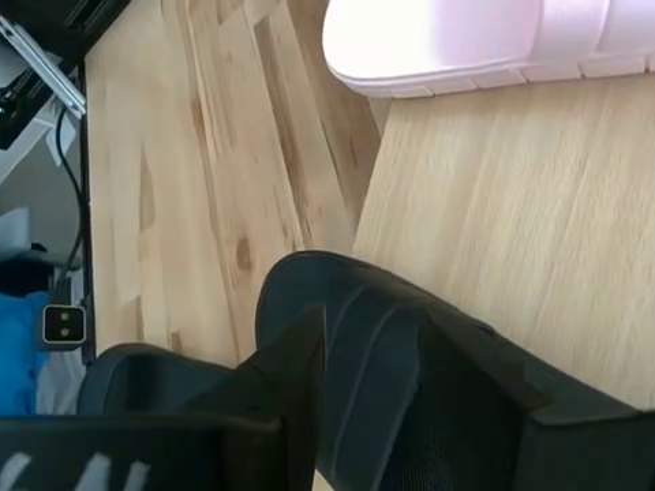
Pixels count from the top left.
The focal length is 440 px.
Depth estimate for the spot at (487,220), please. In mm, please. 222
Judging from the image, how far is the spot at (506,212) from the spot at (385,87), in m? 0.094
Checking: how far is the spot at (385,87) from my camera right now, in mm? 241
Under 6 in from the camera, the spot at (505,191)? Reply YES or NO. NO
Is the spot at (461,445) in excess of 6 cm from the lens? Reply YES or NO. YES
